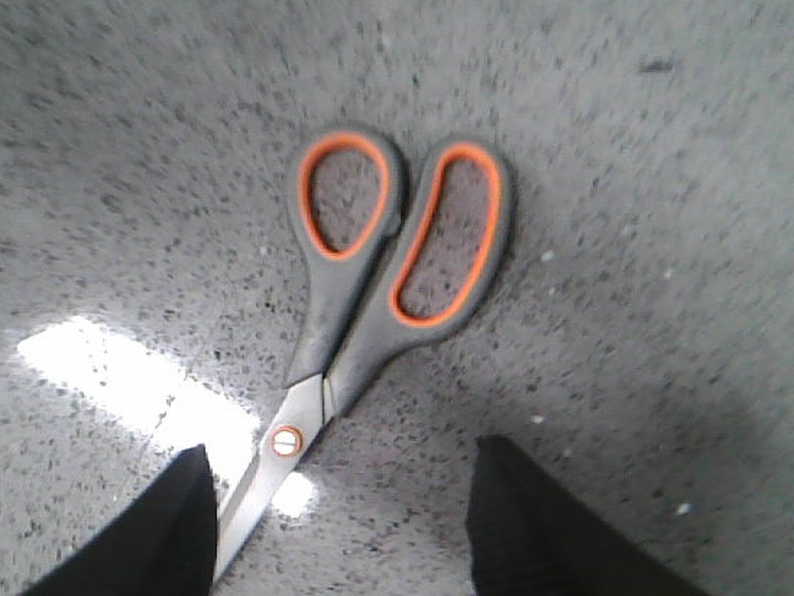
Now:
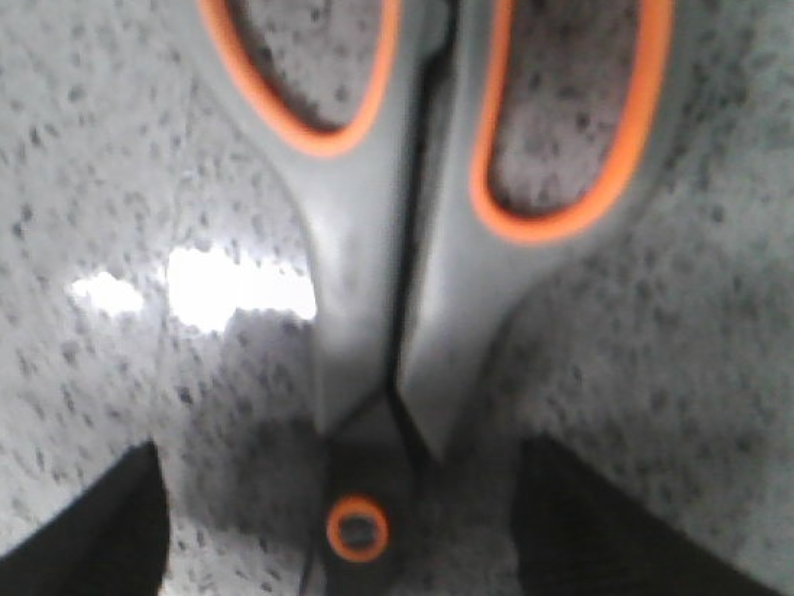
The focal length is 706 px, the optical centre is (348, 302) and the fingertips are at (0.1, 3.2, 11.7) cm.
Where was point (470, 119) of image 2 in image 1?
[397, 266]
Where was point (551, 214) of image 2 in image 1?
[421, 318]
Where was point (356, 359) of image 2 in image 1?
[312, 356]
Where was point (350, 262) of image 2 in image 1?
[325, 309]
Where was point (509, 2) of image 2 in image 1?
[427, 222]
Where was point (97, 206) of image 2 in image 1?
[213, 250]
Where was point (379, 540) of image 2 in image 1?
[295, 448]
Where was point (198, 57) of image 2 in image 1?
[289, 202]
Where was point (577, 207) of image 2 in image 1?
[433, 318]
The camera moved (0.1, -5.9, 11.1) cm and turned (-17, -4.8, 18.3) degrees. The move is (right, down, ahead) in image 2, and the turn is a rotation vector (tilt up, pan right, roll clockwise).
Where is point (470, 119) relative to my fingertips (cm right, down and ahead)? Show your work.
Match in image 1: (397, 266)
Lens distortion: small
With the camera's turn undone = (397, 266) rotated by (17, 4.8, -18.3) degrees = (412, 23)
Disparity in y = 23 - 119 = -96 px
Pixels from centre = 23 - 302 = -279 px
Depth = (focal length * move down - pixels from centre * move ahead) / disparity = (706 * (-5.9) - (-279) * 11.1) / (-96) = (-4165.4 - (-3096.9)) / (-96) = -1068.5 / (-96) = 11.1 cm
Right of the camera = (x - centre x) * depth / focal length = (470 - 348) * 11.1 / 706 = 1.9 cm
Down from the camera = (y - centre y) * depth / focal length = (119 - 302) * 11.1 / 706 = -2.9 cm
From the fingertips = (right, down, depth) - fingertips = (1.9, -2.9, 11.1) - (0.1, 3.2, 11.7) = (1.8, -6.1, -0.6) cm
Would closing now pinch that exact spot? no
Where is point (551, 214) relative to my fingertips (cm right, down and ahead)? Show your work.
Match in image 1: (421, 318)
Lens distortion: small
With the camera's turn undone = (421, 318) rotated by (17, 4.8, -18.3) degrees = (452, 70)
Disparity in y = 70 - 214 = -144 px
Pixels from centre = 70 - 302 = -232 px
Depth = (focal length * move down - pixels from centre * move ahead) / disparity = (706 * (-5.9) - (-232) * 11.1) / (-144) = (-4165.4 - (-2575.2)) / (-144) = -1590.2 / (-144) = 11.0 cm
Right of the camera = (x - centre x) * depth / focal length = (551 - 348) * 11.0 / 706 = 3.2 cm
Down from the camera = (y - centre y) * depth / focal length = (214 - 302) * 11.0 / 706 = -1.4 cm
From the fingertips = (right, down, depth) - fingertips = (3.2, -1.4, 11.0) - (0.1, 3.2, 11.7) = (3.1, -4.6, -0.7) cm
Would closing now pinch that exact spot? no
